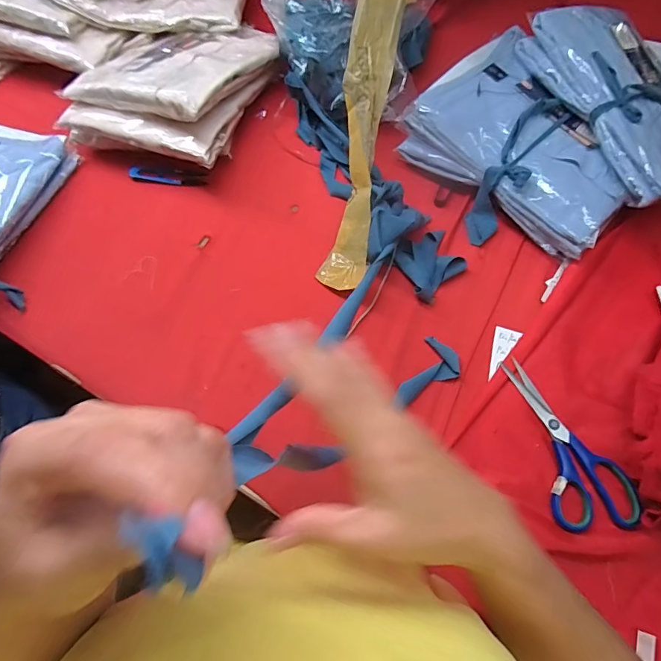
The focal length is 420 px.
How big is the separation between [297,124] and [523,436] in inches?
19.16

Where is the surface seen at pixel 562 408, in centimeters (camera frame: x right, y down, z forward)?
(24.5, 8.2, 44.0)

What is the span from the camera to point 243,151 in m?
0.578

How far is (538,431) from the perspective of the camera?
1.402ft

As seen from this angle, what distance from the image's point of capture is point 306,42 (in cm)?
47.8

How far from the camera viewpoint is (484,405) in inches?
17.45

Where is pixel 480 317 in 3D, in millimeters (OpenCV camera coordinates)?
(173, -15, 483)

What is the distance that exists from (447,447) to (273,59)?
0.545 meters

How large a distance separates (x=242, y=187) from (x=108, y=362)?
275 millimetres

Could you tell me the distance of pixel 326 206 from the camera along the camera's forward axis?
0.544 meters

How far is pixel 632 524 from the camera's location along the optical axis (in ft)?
1.278

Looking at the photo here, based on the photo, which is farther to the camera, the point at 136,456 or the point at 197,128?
the point at 197,128

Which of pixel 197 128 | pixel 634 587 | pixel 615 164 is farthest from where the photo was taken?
pixel 197 128

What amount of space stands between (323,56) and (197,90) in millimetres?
155

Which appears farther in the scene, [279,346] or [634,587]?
[634,587]

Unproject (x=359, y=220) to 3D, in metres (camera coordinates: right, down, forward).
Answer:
(0.034, -0.128, 0.494)

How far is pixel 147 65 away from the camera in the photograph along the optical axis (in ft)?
1.733

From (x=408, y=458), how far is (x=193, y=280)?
1.279 feet

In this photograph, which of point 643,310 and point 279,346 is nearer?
point 279,346

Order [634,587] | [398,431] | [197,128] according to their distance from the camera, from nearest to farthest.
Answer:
[398,431]
[634,587]
[197,128]

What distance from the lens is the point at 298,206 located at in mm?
543

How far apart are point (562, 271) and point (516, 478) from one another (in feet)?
0.808

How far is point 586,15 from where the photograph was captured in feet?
1.641
